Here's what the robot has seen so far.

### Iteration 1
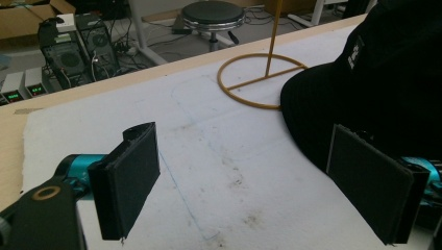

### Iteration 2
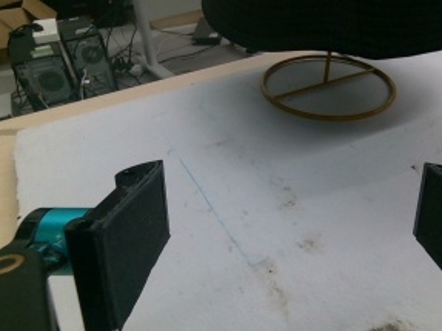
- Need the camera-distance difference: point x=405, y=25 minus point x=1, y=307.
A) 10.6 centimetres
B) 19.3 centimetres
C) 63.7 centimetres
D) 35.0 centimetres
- B
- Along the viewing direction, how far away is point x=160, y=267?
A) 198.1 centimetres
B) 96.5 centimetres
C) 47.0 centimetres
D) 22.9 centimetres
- D
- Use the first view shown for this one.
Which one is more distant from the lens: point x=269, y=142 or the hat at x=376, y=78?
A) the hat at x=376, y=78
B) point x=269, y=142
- B
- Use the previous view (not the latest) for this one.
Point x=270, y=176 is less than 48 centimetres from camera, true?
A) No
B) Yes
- B
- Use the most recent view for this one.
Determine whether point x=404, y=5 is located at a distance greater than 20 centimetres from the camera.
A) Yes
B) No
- A
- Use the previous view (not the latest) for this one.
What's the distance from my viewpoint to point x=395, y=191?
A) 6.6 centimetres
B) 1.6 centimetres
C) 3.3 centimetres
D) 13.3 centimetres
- A
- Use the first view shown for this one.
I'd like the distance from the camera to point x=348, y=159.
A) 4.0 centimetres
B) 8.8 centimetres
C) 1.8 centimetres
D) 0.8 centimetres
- B
